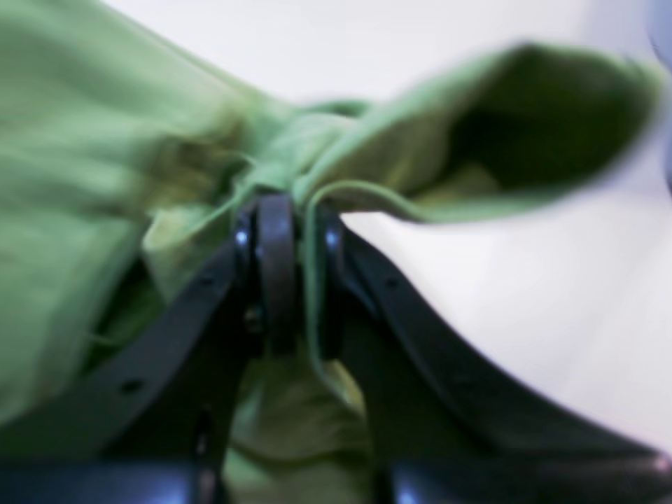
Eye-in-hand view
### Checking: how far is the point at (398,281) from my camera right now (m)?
0.084 m

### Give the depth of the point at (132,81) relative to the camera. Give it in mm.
160 mm

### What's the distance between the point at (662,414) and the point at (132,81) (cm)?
42.5 cm

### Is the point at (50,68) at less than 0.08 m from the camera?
no

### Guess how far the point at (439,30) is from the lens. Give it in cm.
26.2 cm

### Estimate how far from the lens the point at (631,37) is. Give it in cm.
34.4 cm

